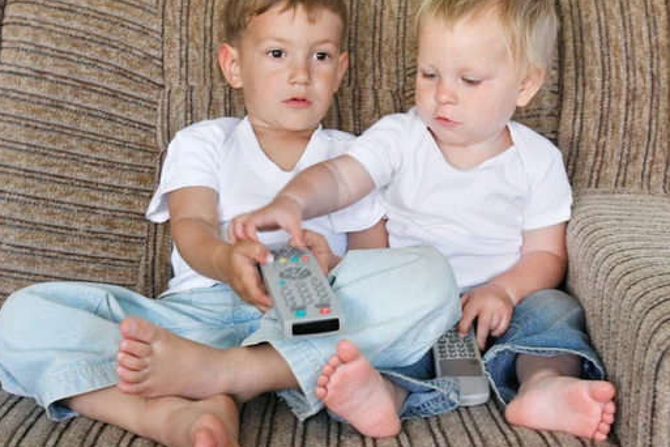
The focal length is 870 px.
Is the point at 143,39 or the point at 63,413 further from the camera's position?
the point at 143,39

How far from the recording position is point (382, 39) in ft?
5.19

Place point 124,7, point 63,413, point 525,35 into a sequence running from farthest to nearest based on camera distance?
point 124,7 > point 525,35 > point 63,413

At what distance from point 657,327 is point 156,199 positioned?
31.8 inches

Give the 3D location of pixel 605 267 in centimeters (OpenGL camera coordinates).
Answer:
(37, -6, -120)

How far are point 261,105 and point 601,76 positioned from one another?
0.62 m

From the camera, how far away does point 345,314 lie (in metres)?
1.15

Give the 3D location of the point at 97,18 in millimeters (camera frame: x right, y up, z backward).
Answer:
(-423, 364, -1559)

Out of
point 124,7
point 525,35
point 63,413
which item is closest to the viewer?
point 63,413

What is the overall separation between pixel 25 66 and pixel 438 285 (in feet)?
2.75

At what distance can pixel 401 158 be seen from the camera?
144 centimetres

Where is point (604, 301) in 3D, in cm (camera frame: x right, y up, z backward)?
(37, -11, -117)

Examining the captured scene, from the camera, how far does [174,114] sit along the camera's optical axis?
1.53 metres

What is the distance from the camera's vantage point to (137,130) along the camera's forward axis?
5.06ft

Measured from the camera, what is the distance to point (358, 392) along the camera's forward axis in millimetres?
1046

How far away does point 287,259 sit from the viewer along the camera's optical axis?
44.3 inches

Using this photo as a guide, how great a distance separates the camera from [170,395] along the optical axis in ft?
3.60

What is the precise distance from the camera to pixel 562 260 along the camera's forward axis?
142cm

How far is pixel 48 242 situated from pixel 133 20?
0.42 m

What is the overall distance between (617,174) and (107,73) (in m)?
0.93

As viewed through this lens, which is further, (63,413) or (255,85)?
(255,85)

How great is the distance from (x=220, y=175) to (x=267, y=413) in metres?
0.45
